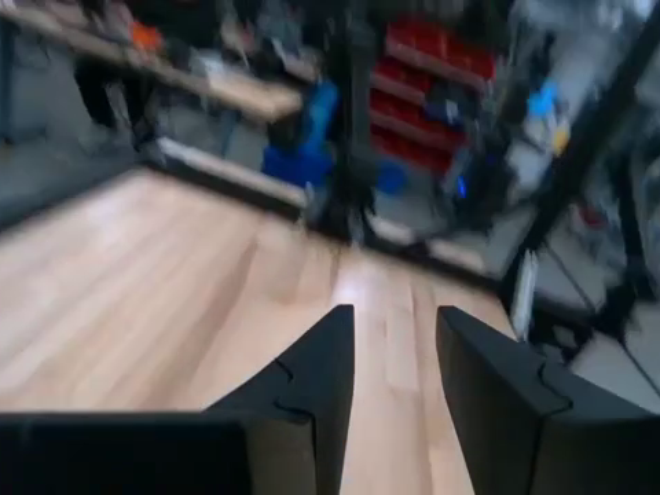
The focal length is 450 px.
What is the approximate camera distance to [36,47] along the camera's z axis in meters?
3.455

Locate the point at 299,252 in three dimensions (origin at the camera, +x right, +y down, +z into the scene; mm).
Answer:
(-49, 8, 732)

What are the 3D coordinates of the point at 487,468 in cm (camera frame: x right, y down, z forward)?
(2.7, 3.8, 7.4)

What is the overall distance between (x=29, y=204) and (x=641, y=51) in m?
0.877

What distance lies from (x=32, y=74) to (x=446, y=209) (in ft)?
10.795

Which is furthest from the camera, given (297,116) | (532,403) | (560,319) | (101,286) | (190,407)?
(297,116)

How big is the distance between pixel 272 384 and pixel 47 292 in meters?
0.486

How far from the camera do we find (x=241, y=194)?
83.7 cm

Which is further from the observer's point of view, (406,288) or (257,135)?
(257,135)

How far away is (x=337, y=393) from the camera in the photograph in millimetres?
79

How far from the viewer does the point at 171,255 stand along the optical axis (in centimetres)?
60.1

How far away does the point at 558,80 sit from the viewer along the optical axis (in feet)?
11.120

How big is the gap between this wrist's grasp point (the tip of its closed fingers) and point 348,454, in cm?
35.0

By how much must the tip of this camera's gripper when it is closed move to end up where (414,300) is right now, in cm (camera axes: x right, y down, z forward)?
(12.2, 6.7, 61.2)

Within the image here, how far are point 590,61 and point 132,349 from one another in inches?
154.35

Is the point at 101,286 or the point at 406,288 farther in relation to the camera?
the point at 406,288

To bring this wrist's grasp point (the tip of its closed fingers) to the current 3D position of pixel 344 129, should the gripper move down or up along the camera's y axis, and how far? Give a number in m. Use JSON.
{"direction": "up", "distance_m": 0.237}

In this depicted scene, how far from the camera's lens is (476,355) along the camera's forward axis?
0.252ft

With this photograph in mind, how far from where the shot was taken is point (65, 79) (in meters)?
3.614

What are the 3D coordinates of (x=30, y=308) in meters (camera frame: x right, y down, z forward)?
(-0.286, 0.059, 0.440)

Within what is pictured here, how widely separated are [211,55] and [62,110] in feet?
4.411

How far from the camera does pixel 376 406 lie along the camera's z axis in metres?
0.479

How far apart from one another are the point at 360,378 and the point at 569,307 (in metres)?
0.559

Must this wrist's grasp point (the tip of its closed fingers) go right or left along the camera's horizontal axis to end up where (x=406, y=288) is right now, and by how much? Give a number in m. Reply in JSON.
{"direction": "right", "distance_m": 0.113}

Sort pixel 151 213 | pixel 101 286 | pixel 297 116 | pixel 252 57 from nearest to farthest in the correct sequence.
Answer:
1. pixel 101 286
2. pixel 151 213
3. pixel 297 116
4. pixel 252 57

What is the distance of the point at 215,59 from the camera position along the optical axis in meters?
2.506
